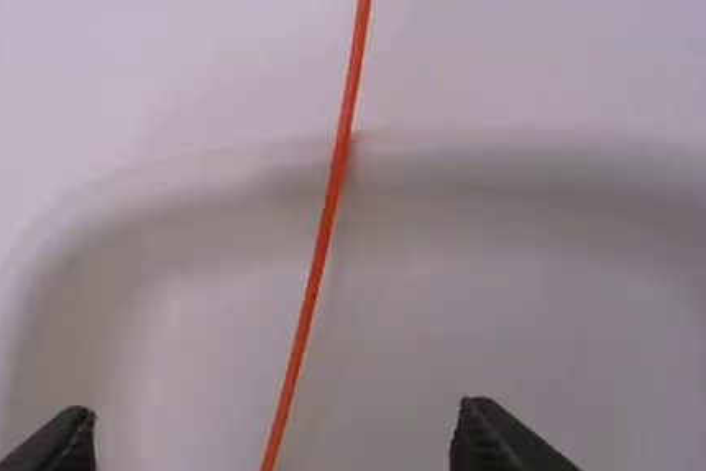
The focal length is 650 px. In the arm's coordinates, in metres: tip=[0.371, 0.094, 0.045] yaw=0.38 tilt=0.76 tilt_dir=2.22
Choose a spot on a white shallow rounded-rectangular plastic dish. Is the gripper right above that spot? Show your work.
White shallow rounded-rectangular plastic dish: pixel (598, 286)
Spot straight below the gripper: (357, 413)
Gap right in the image ≈ 0.063 m
Gap up in the image ≈ 0.031 m
Image right, in the arm's axes = (cos(yaw), sin(yaw)) = (cos(0.38), sin(0.38)) = (0.929, 0.371)
Image up, in the arm's axes = (-sin(yaw), cos(yaw)) = (-0.371, 0.929)
Move = gap right · image right + gap up · image up = 0.063 · (0.929, 0.371) + 0.031 · (-0.371, 0.929) = (0.047, 0.052) m
New position = tip + move = (0.371, 0.094) + (0.047, 0.052) = (0.418, 0.146) m
Distance to move = √(0.047² + 0.052²) = 0.070 m
Lined up (within 0.02 m)? 0.070 ≥ 0.02, so no
